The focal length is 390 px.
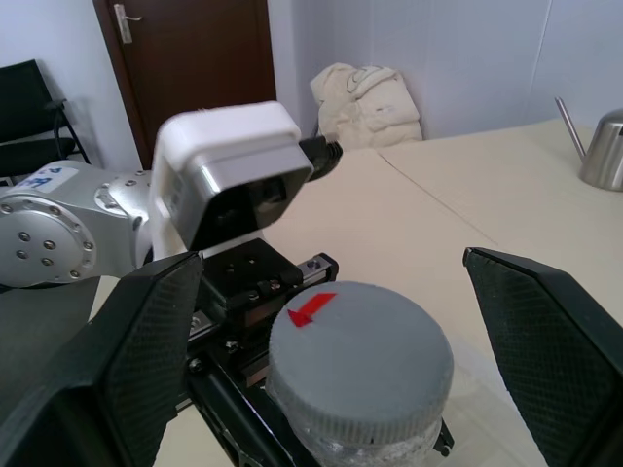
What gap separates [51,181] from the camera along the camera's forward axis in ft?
0.693

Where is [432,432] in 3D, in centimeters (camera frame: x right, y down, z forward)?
(3.2, 5.1, 9.5)

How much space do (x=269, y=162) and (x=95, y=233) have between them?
0.130m

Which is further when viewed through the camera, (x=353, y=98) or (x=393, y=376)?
(x=353, y=98)

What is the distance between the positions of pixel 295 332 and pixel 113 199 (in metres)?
0.143

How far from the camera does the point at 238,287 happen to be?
0.147 meters

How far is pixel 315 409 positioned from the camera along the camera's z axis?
87 millimetres

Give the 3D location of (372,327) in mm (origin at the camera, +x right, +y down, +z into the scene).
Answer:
(19, 27, 107)

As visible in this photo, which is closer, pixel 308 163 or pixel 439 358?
pixel 439 358

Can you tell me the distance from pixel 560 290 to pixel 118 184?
0.212 metres

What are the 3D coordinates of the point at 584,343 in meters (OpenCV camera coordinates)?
(0.044, 0.018, 0.061)

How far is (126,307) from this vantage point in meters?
0.067

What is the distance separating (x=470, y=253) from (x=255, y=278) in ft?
0.270

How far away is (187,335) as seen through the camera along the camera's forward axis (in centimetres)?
9.1

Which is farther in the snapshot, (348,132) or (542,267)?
(348,132)

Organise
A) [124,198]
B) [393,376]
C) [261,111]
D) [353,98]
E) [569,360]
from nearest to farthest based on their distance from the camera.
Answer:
[569,360], [393,376], [261,111], [124,198], [353,98]

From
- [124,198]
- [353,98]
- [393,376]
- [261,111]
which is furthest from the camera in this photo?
[353,98]

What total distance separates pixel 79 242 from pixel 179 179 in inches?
4.71

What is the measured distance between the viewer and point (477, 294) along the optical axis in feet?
0.320

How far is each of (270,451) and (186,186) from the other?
0.272ft

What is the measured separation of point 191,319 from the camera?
0.095 meters

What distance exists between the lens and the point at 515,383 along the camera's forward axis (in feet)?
0.262

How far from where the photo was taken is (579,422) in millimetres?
62
